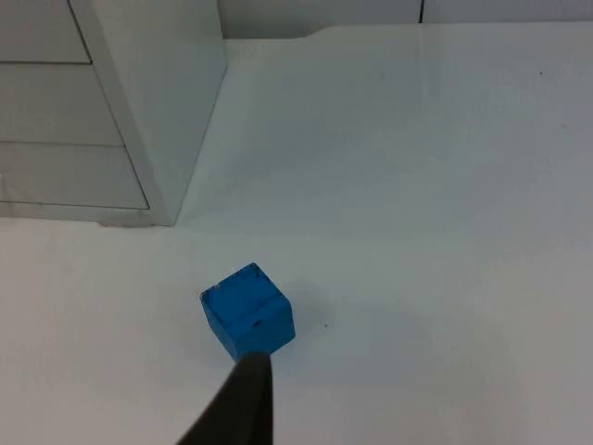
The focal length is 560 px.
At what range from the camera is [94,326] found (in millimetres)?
459

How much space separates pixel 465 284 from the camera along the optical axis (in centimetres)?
46.1

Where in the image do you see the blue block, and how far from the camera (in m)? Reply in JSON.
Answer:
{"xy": [247, 310], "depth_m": 0.401}

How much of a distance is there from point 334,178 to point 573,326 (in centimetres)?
24.5

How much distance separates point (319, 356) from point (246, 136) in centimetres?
27.4

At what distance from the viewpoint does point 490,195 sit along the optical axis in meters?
0.523

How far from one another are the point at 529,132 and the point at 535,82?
8.9 cm

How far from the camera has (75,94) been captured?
0.413 metres

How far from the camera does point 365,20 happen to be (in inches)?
28.62

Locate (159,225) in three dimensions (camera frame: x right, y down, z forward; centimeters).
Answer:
(-12.6, -1.2, 52.5)

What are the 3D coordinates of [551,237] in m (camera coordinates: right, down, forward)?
(0.218, -0.001, 0.485)

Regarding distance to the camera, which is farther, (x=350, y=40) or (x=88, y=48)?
(x=350, y=40)

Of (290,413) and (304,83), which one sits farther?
(304,83)

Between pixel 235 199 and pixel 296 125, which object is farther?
pixel 296 125

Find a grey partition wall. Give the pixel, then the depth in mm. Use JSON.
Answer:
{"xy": [315, 14], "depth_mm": 725}

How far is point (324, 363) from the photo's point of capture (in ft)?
1.388

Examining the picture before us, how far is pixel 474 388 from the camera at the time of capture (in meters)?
0.403

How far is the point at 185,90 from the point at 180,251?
6.17 inches

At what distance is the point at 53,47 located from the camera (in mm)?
386
